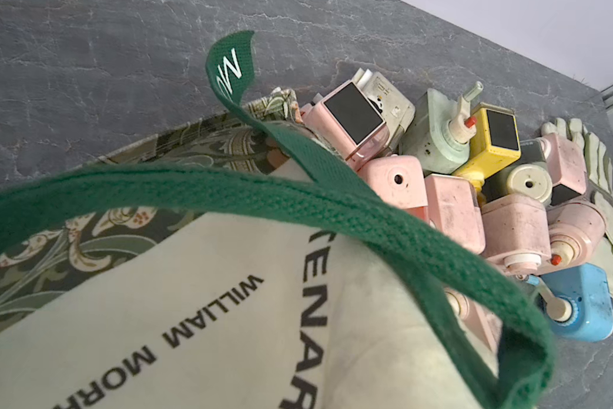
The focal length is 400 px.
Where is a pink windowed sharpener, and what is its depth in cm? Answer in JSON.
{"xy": [345, 119], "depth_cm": 32.0}
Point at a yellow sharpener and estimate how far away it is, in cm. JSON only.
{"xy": [495, 144], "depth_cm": 40.8}
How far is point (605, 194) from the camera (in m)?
0.642
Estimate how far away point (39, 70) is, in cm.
31.1
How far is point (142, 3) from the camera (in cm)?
36.9
